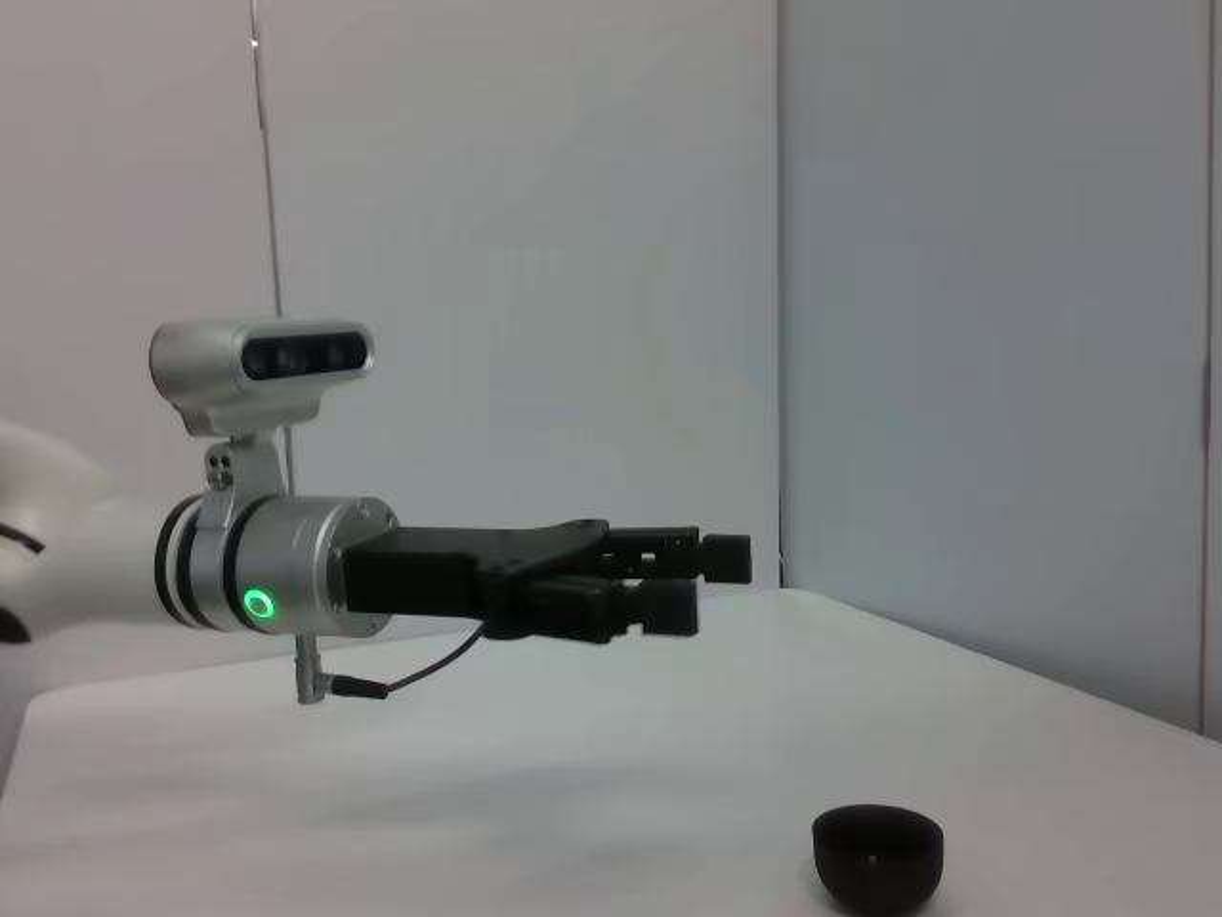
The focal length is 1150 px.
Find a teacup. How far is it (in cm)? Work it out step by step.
Pixel: (879, 853)
Opposite edges: (816, 860), (942, 860)
Size in pixels = 942 - 816 = 126 px
Real size: about 4.6 cm
Distance = focal length * real size / size in pixels = 1150 * 4.6 / 126 = 42.0 cm
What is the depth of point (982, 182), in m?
0.758
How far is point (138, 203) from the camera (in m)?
0.753
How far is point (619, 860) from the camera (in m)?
0.503
